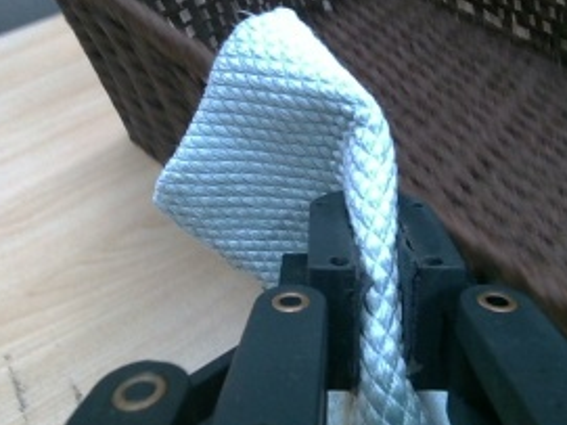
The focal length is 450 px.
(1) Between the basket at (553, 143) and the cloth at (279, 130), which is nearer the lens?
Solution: The cloth.
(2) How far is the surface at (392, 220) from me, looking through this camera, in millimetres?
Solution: 88 millimetres.
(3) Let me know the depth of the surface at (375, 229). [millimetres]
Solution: 87 millimetres.
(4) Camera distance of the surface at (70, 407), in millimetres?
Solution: 202 millimetres.
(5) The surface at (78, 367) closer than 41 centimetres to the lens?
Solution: Yes.
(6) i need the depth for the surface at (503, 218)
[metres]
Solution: 0.233 metres.
